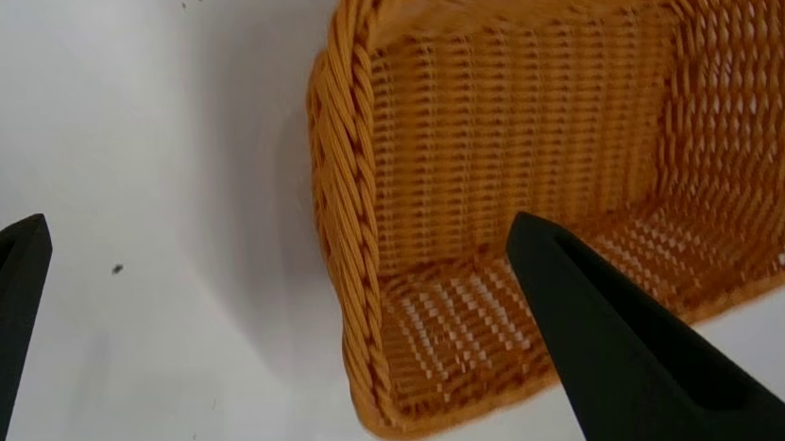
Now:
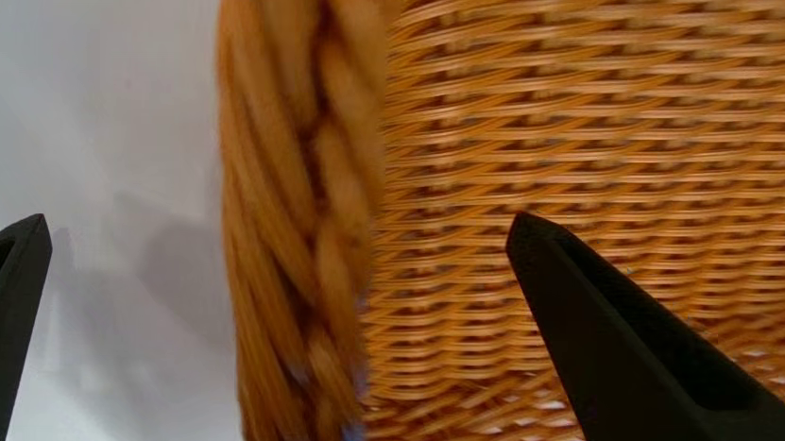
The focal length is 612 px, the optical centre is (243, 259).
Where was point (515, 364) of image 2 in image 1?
[446, 253]
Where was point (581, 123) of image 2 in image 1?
[455, 114]
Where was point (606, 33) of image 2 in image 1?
[459, 69]
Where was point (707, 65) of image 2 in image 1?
[512, 81]
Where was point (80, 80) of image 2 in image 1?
[219, 107]
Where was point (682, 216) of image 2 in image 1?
[520, 162]
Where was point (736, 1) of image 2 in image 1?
[517, 50]
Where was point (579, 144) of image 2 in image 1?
[457, 125]
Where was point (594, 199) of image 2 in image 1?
[470, 154]
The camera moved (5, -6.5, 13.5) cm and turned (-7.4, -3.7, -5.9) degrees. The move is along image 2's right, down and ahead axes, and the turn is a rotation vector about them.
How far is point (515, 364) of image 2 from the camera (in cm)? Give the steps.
In image 1: (446, 253)
Lens distortion: small
Corrected for the turn = (446, 253) rotated by (7.4, 3.7, 5.9) degrees = (496, 196)
Shift in y = 196 - 364 = -168 px
Pixels from centre = 196 - 259 = -63 px
Depth = (focal length * move down - pixels from centre * move ahead) / shift = (612 * (-6.5) - (-63) * 13.5) / (-168) = (-3978 - (-850.5)) / (-168) = -3127.5 / (-168) = 18.6 cm
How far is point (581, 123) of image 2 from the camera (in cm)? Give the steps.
In image 1: (455, 114)
Lens distortion: small
Corrected for the turn = (455, 114) rotated by (7.4, 3.7, 5.9) degrees = (529, 49)
Shift in y = 49 - 123 = -74 px
Pixels from centre = 49 - 259 = -210 px
Depth = (focal length * move down - pixels from centre * move ahead) / shift = (612 * (-6.5) - (-210) * 13.5) / (-74) = (-3978 - (-2835)) / (-74) = -1143 / (-74) = 15.4 cm
